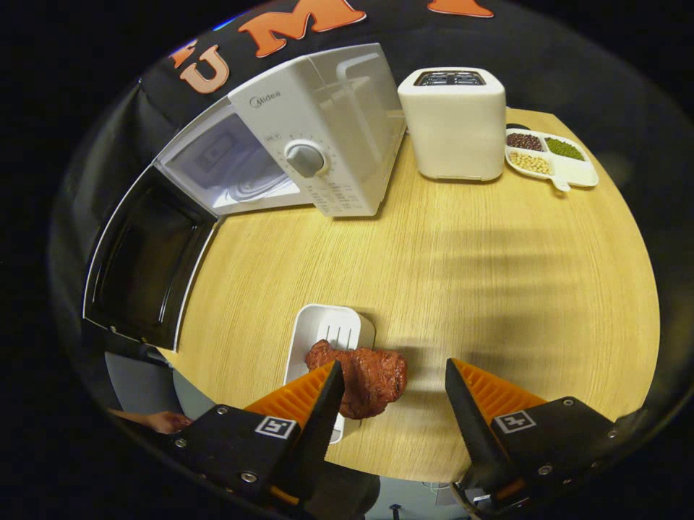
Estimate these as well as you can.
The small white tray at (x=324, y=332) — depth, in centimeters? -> 24.4 centimeters or so.
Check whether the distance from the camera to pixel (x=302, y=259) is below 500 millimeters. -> Yes.
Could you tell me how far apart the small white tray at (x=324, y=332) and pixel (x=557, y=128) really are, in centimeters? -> 59.9 centimeters or so.
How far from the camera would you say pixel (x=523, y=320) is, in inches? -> The depth is 7.1 inches.
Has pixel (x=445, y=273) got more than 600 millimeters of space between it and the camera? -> No.
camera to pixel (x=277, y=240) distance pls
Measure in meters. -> 0.372 meters, roughly.
